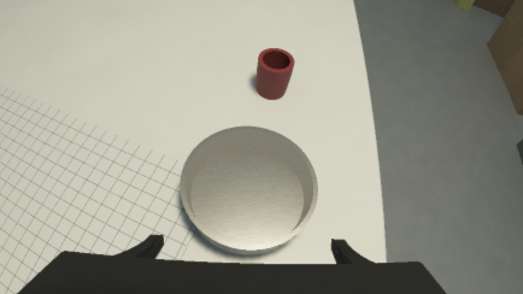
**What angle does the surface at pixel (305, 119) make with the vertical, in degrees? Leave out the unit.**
90

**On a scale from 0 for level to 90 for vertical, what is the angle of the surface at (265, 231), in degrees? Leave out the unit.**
0

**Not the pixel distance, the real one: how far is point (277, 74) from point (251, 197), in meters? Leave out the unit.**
0.115

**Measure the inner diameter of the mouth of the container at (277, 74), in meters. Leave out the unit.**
0.026

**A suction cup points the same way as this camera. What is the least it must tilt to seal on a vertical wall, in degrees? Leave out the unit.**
56

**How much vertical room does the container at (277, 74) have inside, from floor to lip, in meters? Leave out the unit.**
0.038

